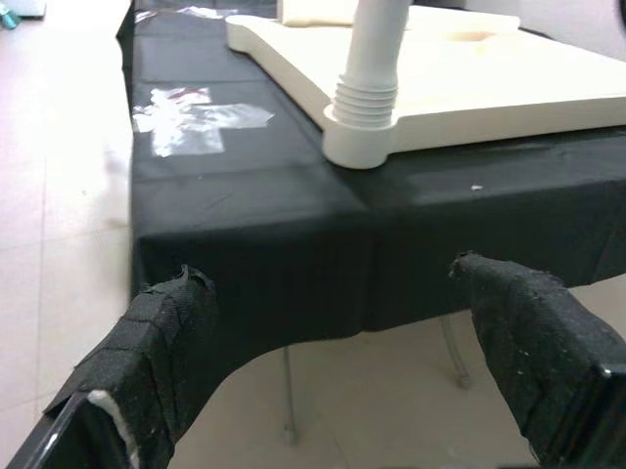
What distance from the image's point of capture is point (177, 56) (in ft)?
1.706

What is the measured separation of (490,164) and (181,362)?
35.7 cm

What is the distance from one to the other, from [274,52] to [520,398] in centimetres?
47.5

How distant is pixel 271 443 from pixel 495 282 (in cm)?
88.0

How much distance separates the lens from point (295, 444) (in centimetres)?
84.9

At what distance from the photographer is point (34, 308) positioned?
1.039 metres

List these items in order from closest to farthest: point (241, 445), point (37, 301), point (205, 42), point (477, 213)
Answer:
point (477, 213)
point (205, 42)
point (241, 445)
point (37, 301)

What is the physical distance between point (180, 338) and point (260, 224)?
18.0 centimetres

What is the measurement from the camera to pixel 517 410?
0.077 meters

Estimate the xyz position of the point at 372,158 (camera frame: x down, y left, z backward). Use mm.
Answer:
(-62, -47, -327)

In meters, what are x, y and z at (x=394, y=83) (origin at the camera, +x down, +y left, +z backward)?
(-0.113, -0.059, -0.296)

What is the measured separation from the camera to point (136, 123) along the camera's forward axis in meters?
0.349

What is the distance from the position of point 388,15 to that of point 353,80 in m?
0.049

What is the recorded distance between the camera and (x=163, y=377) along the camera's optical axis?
0.074 m

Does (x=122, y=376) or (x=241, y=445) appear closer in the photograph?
(x=122, y=376)

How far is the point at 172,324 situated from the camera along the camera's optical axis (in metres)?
0.080

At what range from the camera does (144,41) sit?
55.2cm

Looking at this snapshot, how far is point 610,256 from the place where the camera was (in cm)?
43.2

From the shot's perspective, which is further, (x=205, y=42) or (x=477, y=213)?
(x=205, y=42)

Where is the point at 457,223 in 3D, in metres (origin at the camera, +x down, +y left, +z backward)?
(-0.009, -0.112, -0.315)

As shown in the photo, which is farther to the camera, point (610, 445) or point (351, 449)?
point (351, 449)

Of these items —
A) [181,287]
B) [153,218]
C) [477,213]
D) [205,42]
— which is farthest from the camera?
[205,42]
